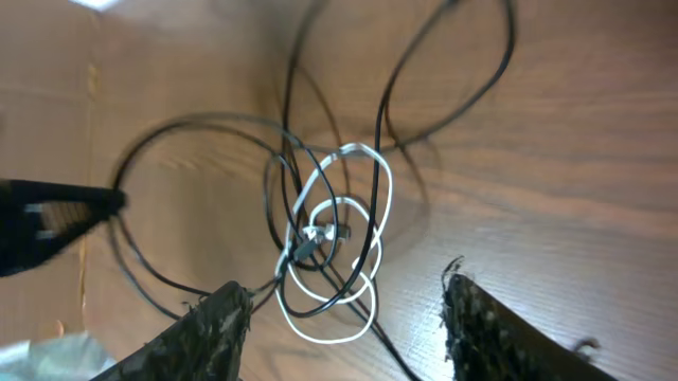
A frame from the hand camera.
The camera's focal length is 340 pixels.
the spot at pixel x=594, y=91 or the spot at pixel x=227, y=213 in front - the spot at pixel x=594, y=91
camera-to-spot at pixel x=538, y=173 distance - 244 mm
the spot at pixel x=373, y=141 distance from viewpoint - 332 mm
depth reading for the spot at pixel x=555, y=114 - 238 mm
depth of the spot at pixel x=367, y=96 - 336 mm
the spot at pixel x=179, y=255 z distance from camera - 568 mm
